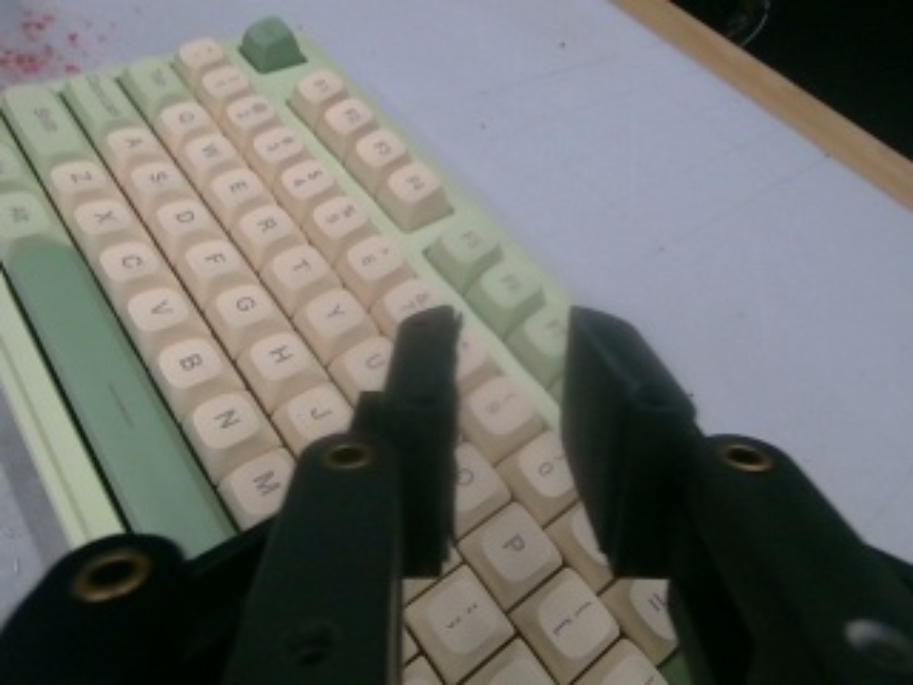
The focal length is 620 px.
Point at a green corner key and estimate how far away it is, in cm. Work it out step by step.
Pixel: (272, 44)
Opposite edges: (248, 60), (293, 35)
Apparent size = √((293 - 248)² + (60 - 35)²) = 51 px
Real size ≈ 1.9 cm
Depth = focal length · real size / apparent size = 620 · 1.9 / 51 = 23.1 cm
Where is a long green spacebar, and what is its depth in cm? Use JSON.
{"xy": [92, 386], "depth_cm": 14.4}
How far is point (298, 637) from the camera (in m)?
0.049
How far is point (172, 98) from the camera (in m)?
0.209
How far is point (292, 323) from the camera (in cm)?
17.0
